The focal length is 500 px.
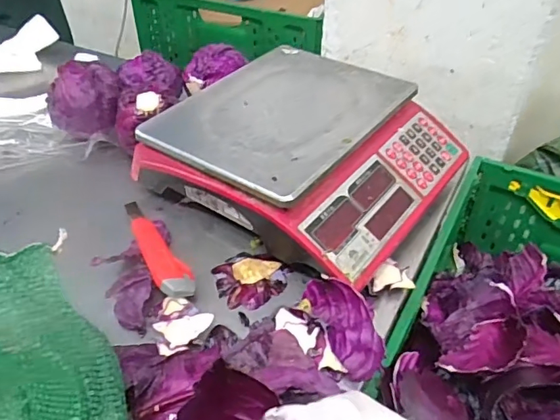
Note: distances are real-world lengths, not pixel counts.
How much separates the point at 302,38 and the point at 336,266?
930 millimetres

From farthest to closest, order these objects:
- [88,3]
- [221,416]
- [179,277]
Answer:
[88,3], [179,277], [221,416]

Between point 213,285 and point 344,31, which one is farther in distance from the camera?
point 344,31

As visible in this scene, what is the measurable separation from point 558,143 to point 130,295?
1137 mm

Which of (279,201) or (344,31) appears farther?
(344,31)

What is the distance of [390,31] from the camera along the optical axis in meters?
1.14

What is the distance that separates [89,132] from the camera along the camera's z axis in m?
0.69

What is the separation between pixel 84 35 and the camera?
7.354ft

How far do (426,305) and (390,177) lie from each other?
0.18 meters

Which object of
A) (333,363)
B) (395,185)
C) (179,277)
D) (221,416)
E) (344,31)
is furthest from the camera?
(344,31)

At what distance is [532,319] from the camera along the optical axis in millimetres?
561

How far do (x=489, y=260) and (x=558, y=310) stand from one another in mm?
330

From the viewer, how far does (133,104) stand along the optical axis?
65.0 cm

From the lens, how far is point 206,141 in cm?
57.9

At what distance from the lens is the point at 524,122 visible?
67.26 inches

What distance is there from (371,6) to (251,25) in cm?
34.5

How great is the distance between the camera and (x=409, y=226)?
565 millimetres

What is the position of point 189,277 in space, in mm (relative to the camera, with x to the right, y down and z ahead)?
(-94, 70, 519)

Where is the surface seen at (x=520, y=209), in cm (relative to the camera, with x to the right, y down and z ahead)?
(39.0, -0.2, 80.8)

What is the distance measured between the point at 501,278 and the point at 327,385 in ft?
1.07

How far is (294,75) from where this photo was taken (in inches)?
26.37

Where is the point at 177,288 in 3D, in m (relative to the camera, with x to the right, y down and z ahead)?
(-0.103, 0.079, 0.501)

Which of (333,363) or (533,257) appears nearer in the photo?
(333,363)
